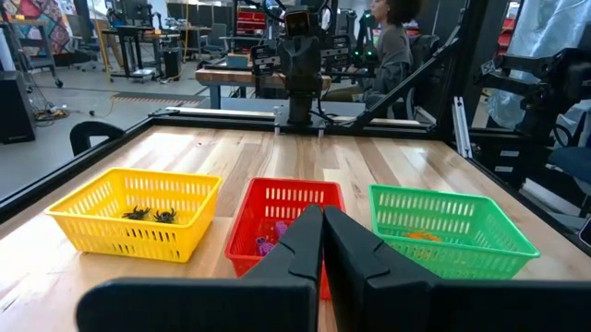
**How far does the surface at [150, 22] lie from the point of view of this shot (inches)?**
190.2 inches.

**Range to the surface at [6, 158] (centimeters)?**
248.0 centimeters.

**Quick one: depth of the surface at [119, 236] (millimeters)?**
309 millimeters.

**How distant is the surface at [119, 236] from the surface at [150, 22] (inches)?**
220.4 inches.

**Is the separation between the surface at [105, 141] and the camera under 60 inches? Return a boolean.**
True

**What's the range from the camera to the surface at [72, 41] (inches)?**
198.4 inches.

